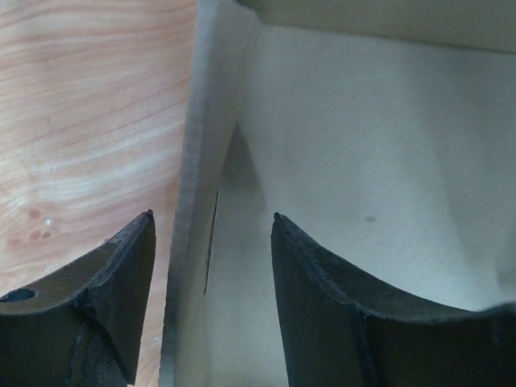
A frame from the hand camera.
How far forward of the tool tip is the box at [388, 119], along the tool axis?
Around 3.3 cm
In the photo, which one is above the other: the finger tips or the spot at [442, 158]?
The spot at [442, 158]
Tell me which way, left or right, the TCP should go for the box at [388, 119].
Right
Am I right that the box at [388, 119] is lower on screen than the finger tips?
No
